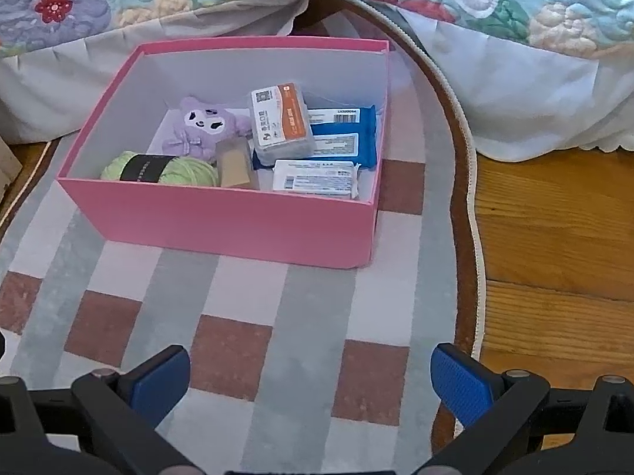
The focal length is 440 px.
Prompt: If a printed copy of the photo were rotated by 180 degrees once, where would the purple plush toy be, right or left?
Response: Right.

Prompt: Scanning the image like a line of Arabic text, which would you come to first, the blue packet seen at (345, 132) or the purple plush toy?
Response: The blue packet.

